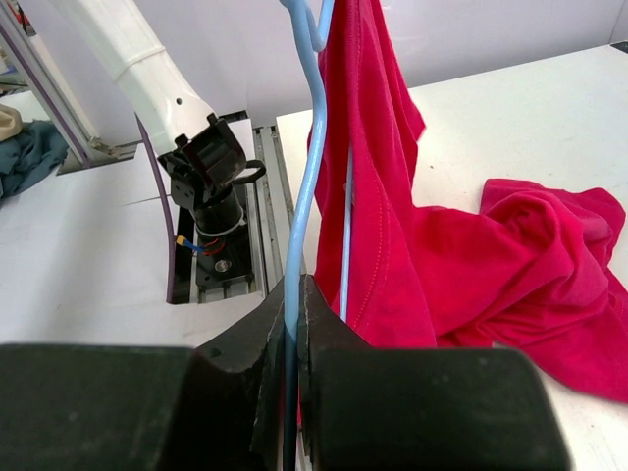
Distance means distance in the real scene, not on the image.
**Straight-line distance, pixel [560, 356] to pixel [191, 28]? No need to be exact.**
The distance is about 685 mm.

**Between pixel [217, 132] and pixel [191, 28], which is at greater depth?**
Pixel [191, 28] is more distant.

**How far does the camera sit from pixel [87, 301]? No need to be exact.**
Estimated at 476 mm.

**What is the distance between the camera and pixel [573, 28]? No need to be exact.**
About 744 mm from the camera.

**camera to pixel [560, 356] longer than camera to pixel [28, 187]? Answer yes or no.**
No.

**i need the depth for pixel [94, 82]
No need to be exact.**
Estimated at 655 mm.

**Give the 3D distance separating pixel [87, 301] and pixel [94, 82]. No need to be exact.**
It comes to 403 mm.

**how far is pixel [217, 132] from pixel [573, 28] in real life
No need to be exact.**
Around 756 mm.

